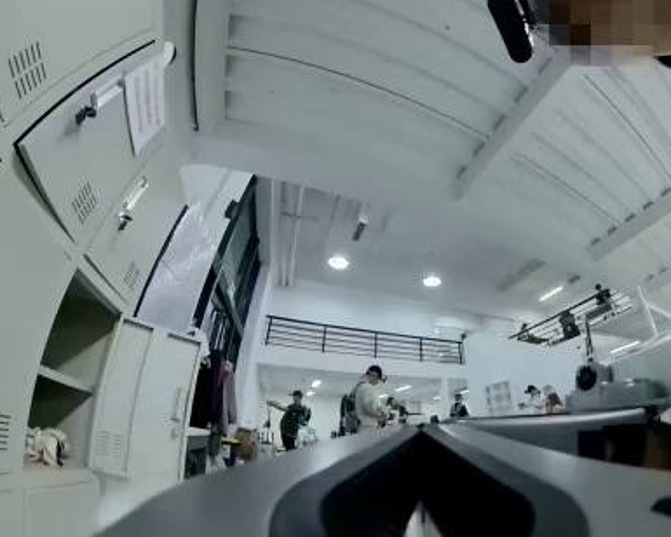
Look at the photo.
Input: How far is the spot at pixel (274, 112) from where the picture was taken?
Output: It's about 5.4 feet away.
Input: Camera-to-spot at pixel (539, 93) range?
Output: Estimated at 3.5 feet.
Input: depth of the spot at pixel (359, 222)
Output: Roughly 15.2 feet from the viewpoint.
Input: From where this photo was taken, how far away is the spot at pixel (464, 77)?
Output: Approximately 4.0 feet.
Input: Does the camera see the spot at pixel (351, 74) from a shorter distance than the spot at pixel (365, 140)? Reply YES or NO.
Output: YES.
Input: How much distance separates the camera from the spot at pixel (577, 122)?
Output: Roughly 3.8 feet.
